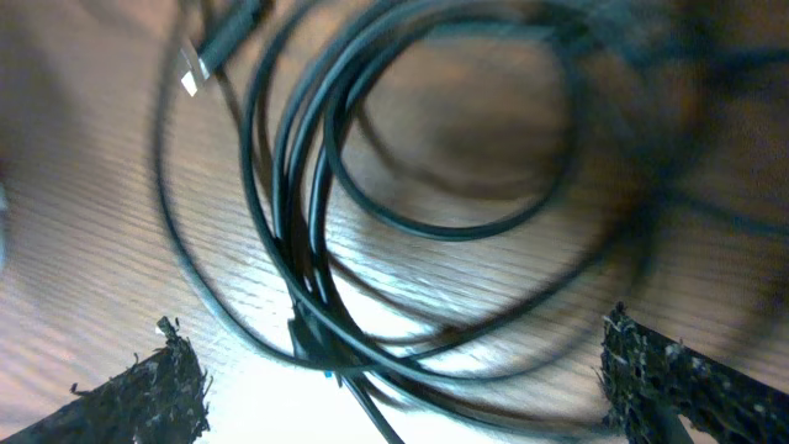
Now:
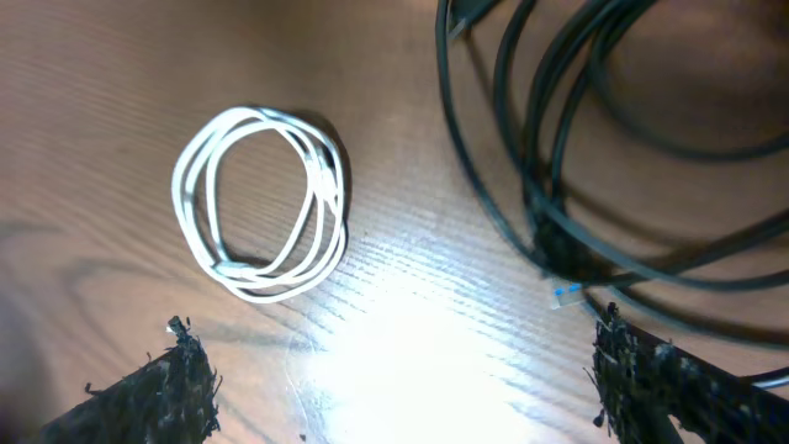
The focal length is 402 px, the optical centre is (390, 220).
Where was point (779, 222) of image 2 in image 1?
[535, 303]
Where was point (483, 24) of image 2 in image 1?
[236, 62]
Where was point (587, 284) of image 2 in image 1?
[348, 367]
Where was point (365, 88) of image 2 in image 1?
[117, 129]
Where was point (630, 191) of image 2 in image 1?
[391, 262]
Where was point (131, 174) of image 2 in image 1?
out of view
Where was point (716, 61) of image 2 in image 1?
[469, 119]
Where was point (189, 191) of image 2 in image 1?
out of view
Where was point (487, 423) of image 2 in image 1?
out of view
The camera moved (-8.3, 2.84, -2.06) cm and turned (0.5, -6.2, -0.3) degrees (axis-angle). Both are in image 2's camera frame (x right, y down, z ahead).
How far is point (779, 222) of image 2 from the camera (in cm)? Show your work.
In image 1: (535, 303)
Lens distortion: small
Corrected for the turn = (535, 303) rotated by (-0.5, 6.2, 0.3) degrees = (586, 312)
Disparity in x = 586 - 779 = -193 px
Pixels from centre = 586 - 390 = 196 px
Depth = (focal length * move right - pixels from centre * move ahead) / disparity = (402 * (-8.3) - 196 * (-2.06)) / (-193) = (-3336.6 - (-403.76)) / (-193) = -2932.84 / (-193) = 15.2 cm
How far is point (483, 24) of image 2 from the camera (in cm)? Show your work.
In image 1: (236, 62)
Lens distortion: small
Corrected for the turn = (236, 62) rotated by (-0.5, 6.2, 0.3) degrees = (285, 71)
Disparity in x = 285 - 483 = -198 px
Pixels from centre = 285 - 390 = -105 px
Depth = (focal length * move right - pixels from centre * move ahead) / disparity = (402 * (-8.3) - (-105) * (-2.06)) / (-198) = (-3336.6 - 216.3) / (-198) = -3552.9 / (-198) = 17.9 cm
